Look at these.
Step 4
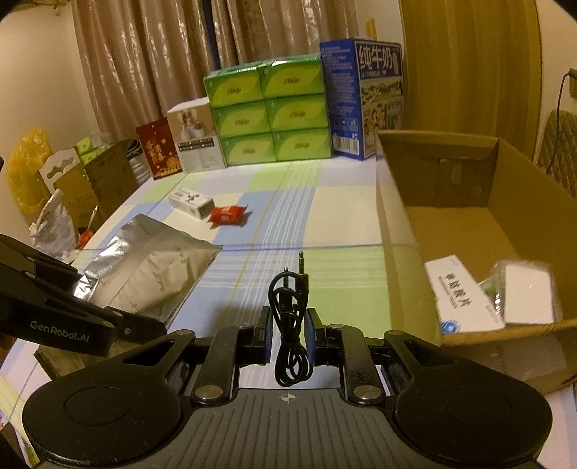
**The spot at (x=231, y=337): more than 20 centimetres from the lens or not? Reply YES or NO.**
NO

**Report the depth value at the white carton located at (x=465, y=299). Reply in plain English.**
Roughly 17.0 centimetres.

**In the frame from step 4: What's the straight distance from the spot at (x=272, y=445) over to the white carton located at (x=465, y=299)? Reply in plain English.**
Somewhere around 19.0 centimetres.

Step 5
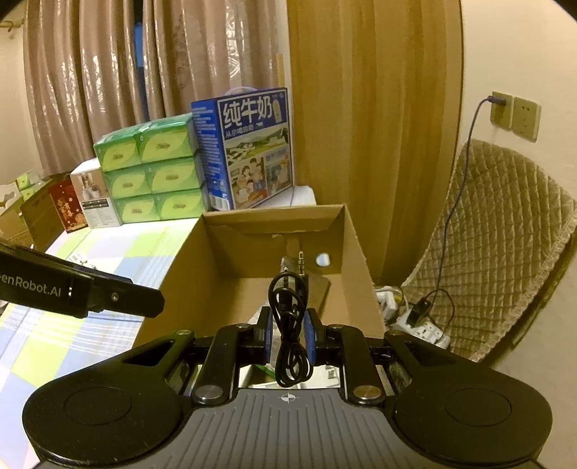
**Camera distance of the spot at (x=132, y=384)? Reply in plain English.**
Depth: 5.3 centimetres.

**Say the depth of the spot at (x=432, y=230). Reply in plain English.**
Approximately 81.5 centimetres.

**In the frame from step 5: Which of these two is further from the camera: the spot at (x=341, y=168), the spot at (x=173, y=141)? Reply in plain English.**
It would be the spot at (x=341, y=168).

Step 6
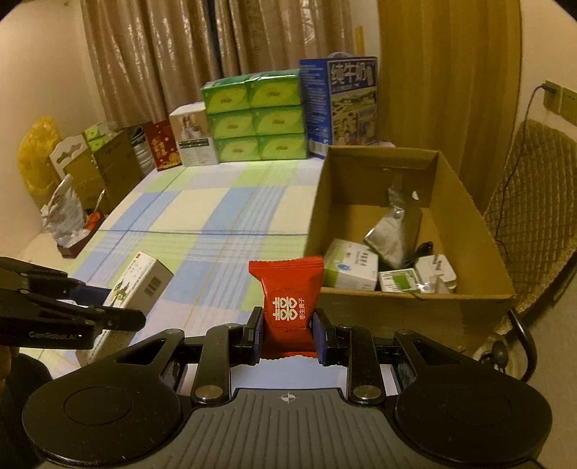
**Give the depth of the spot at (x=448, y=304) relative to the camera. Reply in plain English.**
Looks like 19.1 centimetres.

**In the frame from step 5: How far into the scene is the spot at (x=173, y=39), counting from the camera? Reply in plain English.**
101.2 centimetres, roughly.

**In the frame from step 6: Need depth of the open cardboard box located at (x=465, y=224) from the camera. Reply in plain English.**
The open cardboard box located at (x=465, y=224) sits about 29.9 centimetres away.

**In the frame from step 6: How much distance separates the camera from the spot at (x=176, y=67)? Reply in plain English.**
Approximately 125.1 centimetres.

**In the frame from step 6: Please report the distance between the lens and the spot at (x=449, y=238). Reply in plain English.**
Roughly 36.6 centimetres.

